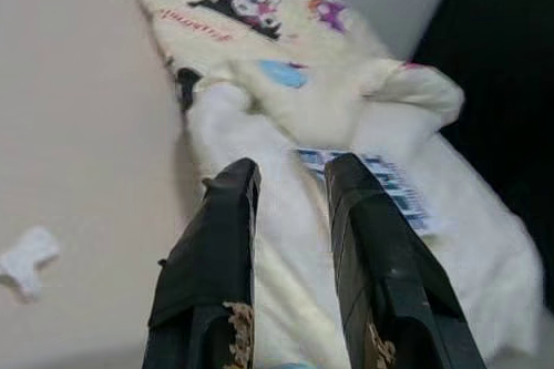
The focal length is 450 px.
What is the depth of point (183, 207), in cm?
57.7
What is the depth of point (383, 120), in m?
0.78
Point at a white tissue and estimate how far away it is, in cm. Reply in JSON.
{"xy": [38, 246], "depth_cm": 47.0}
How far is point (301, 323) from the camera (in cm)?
39.2
